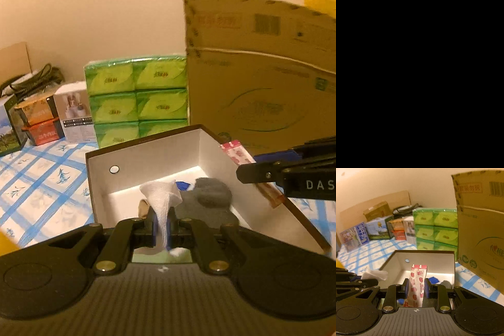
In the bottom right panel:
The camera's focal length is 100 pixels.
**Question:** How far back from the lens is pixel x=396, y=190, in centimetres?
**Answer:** I'd say 150.8 centimetres.

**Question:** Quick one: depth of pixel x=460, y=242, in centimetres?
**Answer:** That's 38.9 centimetres.

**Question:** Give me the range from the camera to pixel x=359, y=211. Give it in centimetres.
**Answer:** The depth is 130.2 centimetres.

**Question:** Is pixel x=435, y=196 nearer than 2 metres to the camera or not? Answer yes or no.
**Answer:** Yes

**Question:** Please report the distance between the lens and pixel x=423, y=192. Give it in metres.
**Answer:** Estimated at 1.290 metres.

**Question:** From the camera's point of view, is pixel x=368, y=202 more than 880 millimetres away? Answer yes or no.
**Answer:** Yes

